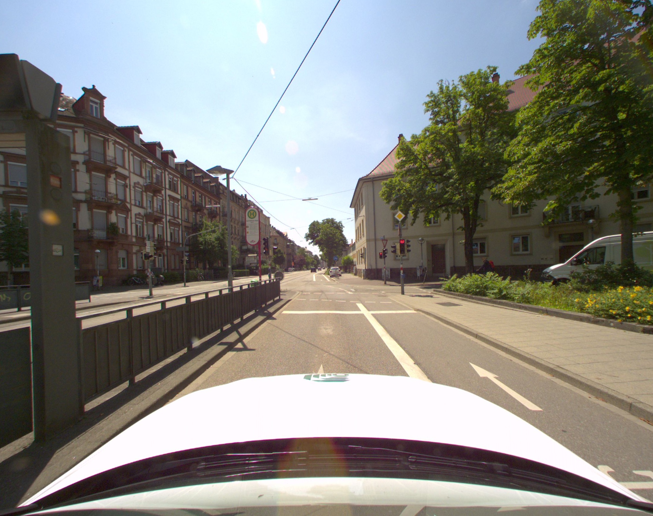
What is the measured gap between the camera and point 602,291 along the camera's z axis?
21.8 feet

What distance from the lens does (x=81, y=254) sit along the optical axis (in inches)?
1022

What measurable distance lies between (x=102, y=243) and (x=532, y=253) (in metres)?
38.7

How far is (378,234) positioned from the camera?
28.6 m

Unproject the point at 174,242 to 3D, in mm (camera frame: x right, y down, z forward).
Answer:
(-21776, -2113, 39740)

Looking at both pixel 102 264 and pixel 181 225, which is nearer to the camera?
pixel 102 264

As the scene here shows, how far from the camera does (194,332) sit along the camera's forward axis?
16.3 feet

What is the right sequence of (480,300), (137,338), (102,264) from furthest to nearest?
(102,264) → (480,300) → (137,338)

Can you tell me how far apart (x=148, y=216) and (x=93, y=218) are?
22.0 feet

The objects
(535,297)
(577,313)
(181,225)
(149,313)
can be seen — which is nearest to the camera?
(149,313)

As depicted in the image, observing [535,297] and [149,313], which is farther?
[535,297]

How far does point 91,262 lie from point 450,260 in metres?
33.9

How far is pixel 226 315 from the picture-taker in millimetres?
6451

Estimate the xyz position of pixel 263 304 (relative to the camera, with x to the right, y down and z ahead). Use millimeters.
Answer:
(-2289, 1660, 9968)

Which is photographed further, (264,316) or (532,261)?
(532,261)

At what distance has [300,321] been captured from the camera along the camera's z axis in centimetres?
794

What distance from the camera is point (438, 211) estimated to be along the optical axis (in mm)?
22647

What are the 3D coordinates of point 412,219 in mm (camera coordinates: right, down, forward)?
(8361, -3676, 27348)

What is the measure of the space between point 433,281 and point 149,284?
27.7 metres

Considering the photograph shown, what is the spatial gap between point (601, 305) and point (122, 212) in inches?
1456

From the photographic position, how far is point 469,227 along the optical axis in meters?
24.8

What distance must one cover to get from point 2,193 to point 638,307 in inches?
1532

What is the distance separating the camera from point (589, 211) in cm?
1948
